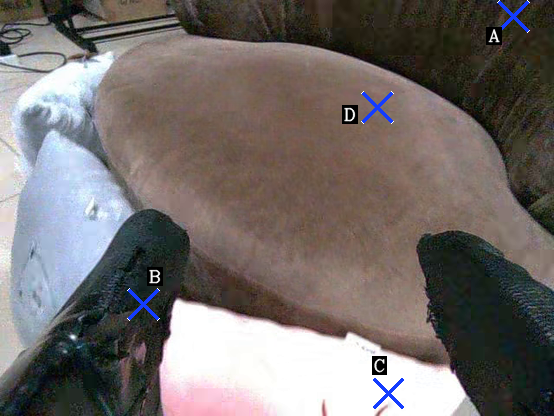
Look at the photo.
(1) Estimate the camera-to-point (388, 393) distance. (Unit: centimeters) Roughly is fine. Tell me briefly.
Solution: It's 28 cm away.
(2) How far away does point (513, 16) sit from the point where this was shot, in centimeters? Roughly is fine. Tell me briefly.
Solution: Roughly 49 cm.
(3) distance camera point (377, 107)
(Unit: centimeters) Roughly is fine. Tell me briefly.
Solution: Point (377, 107) sits about 49 cm away.
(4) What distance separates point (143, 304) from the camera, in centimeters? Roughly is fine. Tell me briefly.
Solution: Maybe 7 cm.
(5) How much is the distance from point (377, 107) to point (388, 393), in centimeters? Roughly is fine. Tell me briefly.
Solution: Approximately 36 cm.
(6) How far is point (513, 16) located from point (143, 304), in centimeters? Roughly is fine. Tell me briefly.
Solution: It's about 62 cm.
